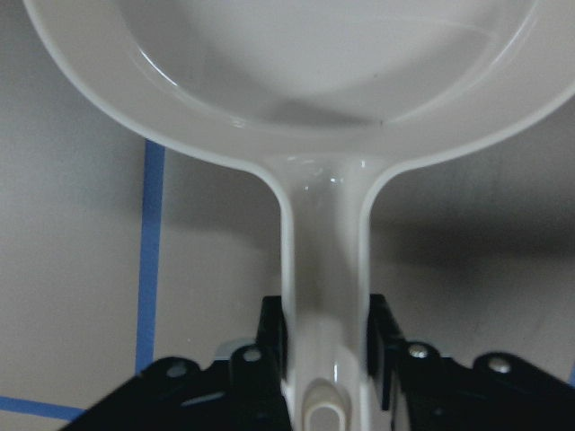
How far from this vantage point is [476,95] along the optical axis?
0.18m

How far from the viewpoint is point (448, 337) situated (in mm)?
223

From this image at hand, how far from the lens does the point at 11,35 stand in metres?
0.20

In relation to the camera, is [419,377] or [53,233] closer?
[419,377]

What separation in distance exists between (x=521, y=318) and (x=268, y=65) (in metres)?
0.18

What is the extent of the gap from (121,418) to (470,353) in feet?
0.63

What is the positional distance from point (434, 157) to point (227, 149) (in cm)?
7.4

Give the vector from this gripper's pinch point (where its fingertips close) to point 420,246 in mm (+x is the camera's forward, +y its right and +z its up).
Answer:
(53, 52, 22)

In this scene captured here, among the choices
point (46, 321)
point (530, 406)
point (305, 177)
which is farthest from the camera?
point (46, 321)

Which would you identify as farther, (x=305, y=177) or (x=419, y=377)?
(x=305, y=177)

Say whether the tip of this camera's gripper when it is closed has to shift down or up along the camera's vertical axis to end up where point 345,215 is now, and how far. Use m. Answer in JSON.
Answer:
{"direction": "up", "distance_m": 0.038}

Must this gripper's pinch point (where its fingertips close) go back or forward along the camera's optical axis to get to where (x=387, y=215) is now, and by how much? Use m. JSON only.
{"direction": "forward", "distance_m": 0.050}

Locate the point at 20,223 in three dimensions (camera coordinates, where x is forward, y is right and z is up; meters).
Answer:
(0.217, -0.142, -0.004)

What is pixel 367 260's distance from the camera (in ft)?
0.50

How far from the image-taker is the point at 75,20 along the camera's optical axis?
15.5 cm

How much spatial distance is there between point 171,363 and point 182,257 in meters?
0.12

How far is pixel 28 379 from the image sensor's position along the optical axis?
0.783 feet

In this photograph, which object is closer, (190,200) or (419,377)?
(419,377)

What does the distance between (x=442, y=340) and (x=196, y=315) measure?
13.2cm

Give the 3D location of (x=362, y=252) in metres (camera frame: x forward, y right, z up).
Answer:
(0.151, 0.024, -0.014)

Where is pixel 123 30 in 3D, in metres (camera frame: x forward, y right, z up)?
(0.177, -0.072, 0.078)

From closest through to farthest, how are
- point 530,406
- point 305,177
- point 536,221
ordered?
point 530,406 < point 305,177 < point 536,221

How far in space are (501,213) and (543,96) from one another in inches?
2.86

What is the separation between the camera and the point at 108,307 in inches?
8.90

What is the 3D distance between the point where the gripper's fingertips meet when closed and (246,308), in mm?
75

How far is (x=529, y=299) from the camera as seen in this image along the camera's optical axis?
8.52 inches

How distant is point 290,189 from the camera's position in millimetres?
153
